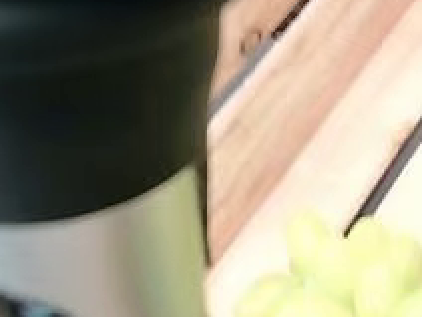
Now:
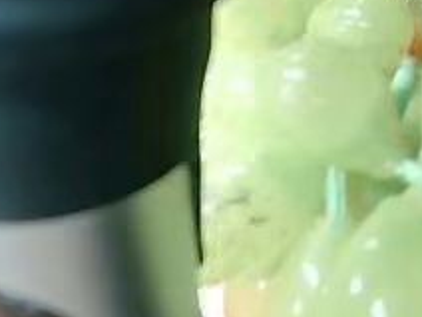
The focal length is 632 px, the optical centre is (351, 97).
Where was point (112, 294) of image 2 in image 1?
on the gripper
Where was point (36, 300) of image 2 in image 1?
on the gripper
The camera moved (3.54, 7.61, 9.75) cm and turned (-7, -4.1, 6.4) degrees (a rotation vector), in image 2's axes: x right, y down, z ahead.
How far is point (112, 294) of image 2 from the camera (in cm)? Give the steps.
Match in image 1: it moves with the camera, so can't triangulate
Depth by eye ≈ 6.4 cm
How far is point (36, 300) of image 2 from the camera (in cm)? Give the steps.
Match in image 1: it moves with the camera, so can't triangulate
Depth by eye ≈ 6.2 cm
